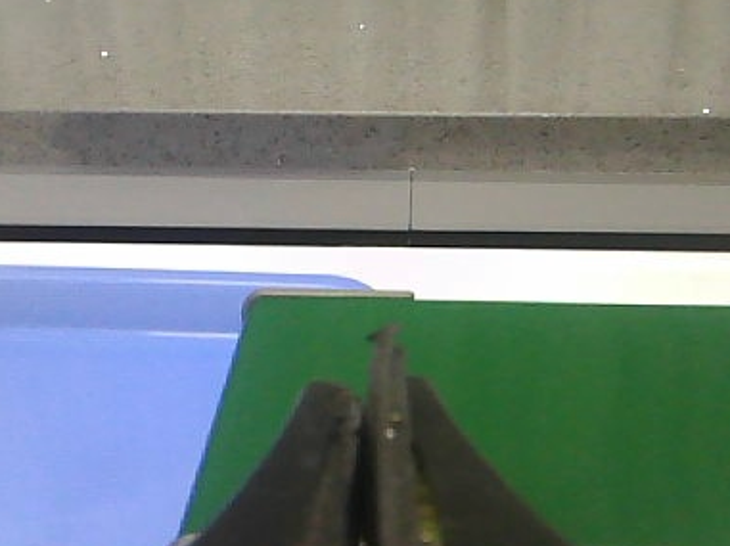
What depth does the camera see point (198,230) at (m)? About 0.624 m from the camera.
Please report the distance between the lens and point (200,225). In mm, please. Roughly 620 mm from the viewpoint.
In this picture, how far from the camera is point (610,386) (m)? Somewhere near 0.380 m.
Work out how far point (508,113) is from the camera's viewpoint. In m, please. I'd say 0.566 m.
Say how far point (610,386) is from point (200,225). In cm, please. About 32.7 cm.
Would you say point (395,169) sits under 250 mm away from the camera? No.
